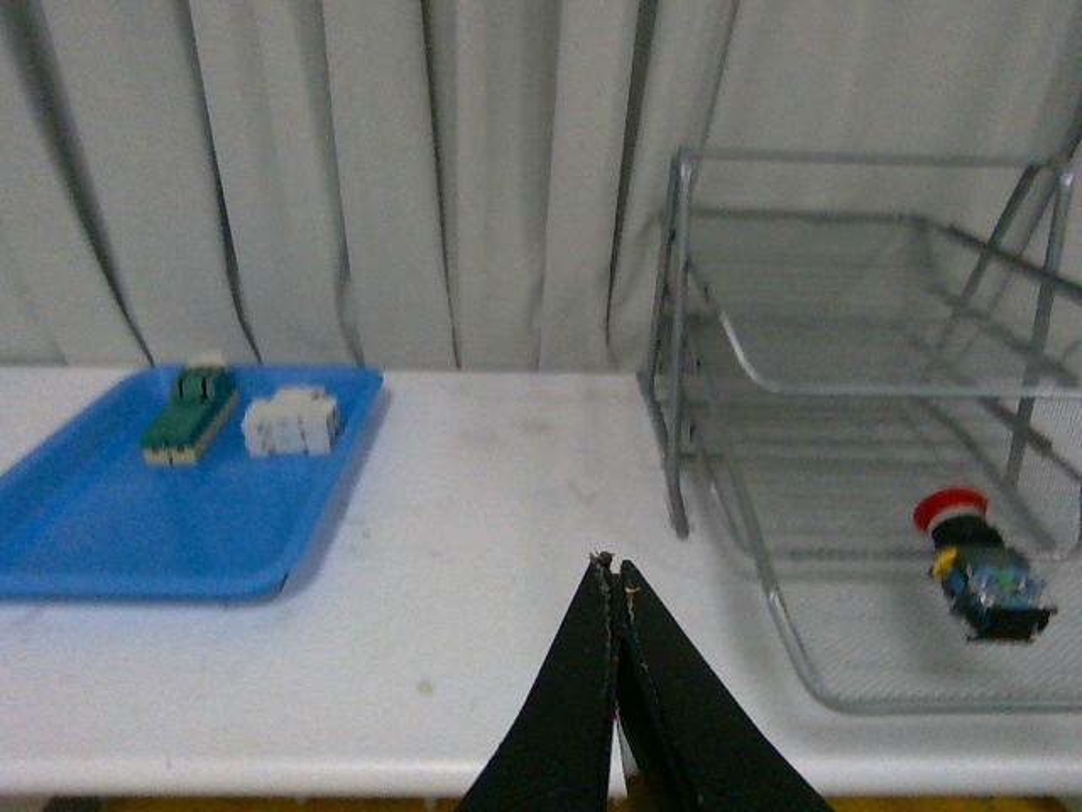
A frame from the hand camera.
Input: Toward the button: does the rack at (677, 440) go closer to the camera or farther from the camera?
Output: Closer
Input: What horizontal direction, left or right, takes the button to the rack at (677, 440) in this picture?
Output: Left
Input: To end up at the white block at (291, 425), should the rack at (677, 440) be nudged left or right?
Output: Left
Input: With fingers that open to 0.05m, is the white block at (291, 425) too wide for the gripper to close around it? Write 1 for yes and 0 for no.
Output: 1
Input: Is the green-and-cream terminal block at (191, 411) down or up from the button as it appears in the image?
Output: Up
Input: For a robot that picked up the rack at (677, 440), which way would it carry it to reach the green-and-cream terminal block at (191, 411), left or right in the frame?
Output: Left
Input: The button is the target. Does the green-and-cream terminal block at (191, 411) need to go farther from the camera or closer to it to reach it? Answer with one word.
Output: Closer
